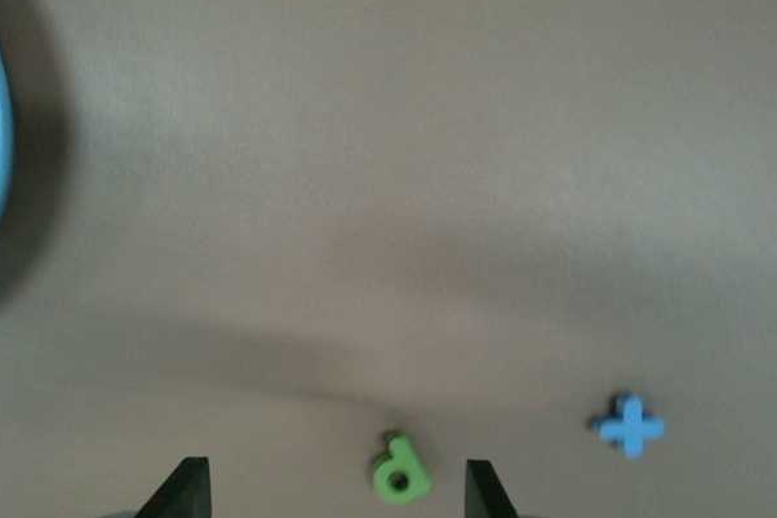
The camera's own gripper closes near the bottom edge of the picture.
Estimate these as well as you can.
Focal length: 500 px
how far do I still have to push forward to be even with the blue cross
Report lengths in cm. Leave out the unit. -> 6.8
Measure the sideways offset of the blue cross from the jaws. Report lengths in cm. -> right 13.2
